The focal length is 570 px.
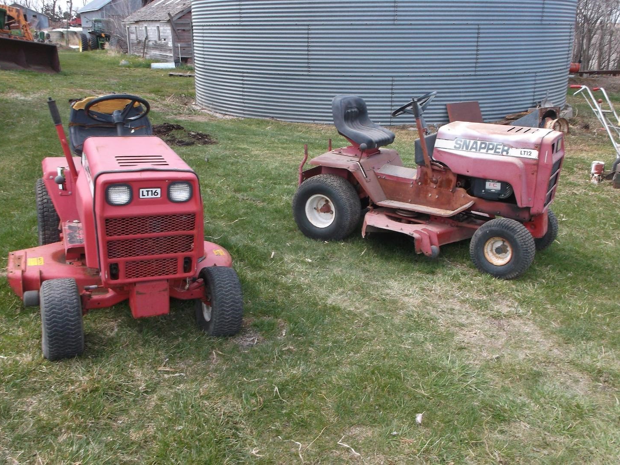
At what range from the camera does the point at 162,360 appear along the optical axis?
3.53 metres

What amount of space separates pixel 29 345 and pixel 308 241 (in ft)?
9.17

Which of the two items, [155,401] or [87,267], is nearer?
[155,401]

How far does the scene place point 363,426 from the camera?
10.0ft

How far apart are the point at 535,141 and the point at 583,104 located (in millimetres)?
12613

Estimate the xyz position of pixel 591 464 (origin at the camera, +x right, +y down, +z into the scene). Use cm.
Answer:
(140, 115, 283)

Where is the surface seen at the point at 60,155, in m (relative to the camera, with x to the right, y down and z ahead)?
(-3.67, -1.13, 8.36)

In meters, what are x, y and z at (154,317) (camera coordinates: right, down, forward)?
(-1.10, 0.60, 4.03)

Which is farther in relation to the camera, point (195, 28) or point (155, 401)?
point (195, 28)

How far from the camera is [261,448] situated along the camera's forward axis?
2.87 m

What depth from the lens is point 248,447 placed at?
9.44 feet

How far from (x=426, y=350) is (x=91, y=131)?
3136 millimetres

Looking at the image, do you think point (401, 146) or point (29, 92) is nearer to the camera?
point (401, 146)

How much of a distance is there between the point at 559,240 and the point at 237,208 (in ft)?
11.3

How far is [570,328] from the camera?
406cm

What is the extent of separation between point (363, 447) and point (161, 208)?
169 cm

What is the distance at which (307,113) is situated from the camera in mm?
12508

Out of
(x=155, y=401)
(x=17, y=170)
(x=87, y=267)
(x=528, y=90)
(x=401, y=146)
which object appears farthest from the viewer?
(x=528, y=90)

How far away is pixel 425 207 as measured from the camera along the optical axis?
17.5 feet

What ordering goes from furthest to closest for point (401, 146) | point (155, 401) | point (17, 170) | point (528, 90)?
point (528, 90), point (401, 146), point (17, 170), point (155, 401)

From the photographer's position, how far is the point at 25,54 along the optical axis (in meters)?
17.4

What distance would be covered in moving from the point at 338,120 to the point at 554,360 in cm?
308

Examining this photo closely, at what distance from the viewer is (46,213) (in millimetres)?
4615
